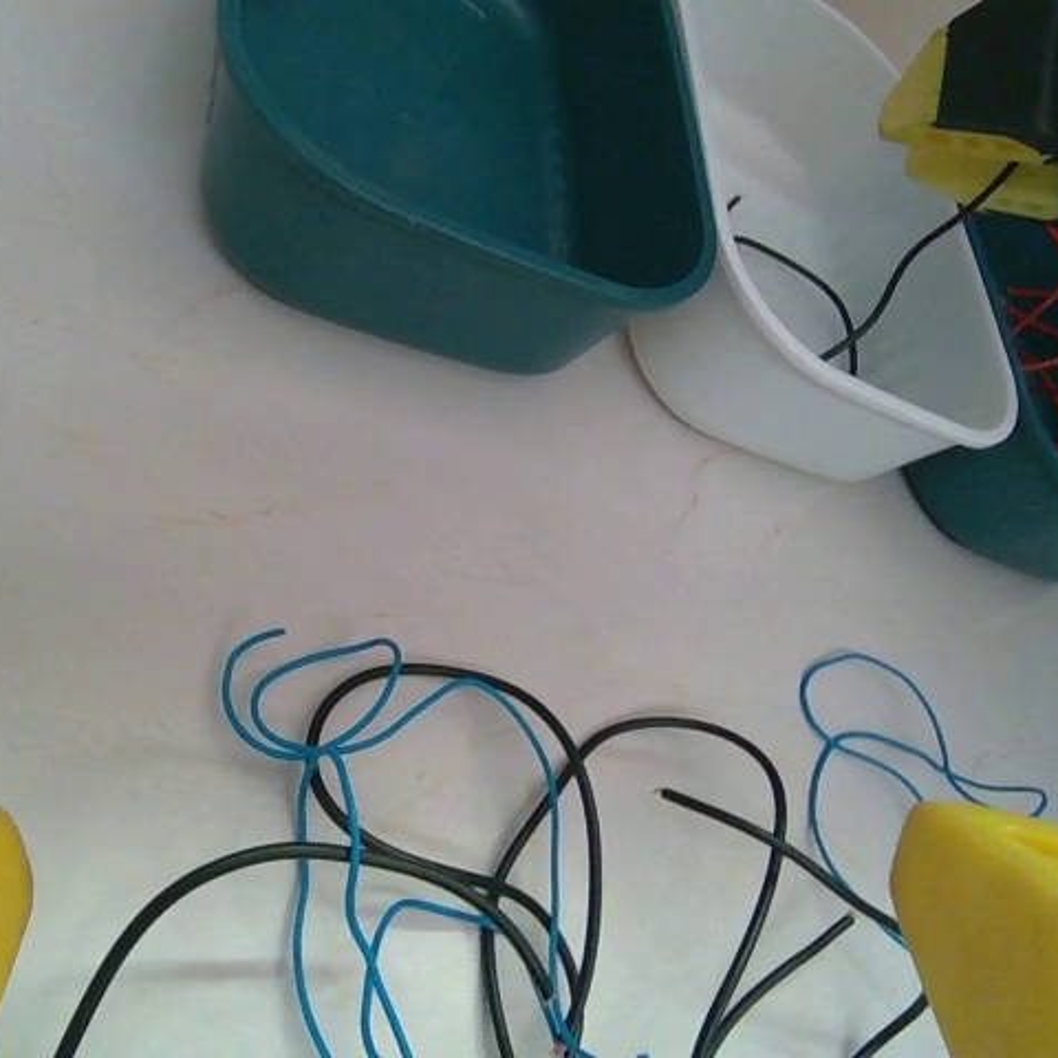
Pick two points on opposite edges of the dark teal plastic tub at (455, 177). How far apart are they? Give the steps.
Real size ~ 16.2 cm
Edge pixels: (206, 186), (706, 186)
Size in the image = 706 - 206 = 500 px
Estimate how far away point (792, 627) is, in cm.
32.5
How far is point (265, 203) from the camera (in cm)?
22.9
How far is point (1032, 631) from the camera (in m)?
0.41
